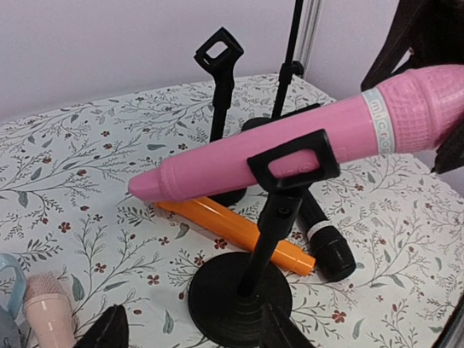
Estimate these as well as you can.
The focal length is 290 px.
**If the gripper swept sideways toward the pink microphone at <408, 113>, which of its sides, right or left, would the gripper reach last, as seen from the camera?**
Right

**Which direction, left or right in the image, do you nudge the orange microphone at <204, 211> to move it farther from the pink microphone at <408, 113>?**
Left

**Moving straight at a fixed speed, which of the orange microphone at <204, 211> or the pink microphone at <408, 113> would take the camera fewer seconds to touch?**
The pink microphone

**Were the two exactly the same model, which would appear bigger in this gripper's view, the pink microphone at <408, 113> or the orange microphone at <204, 211>?**
The pink microphone

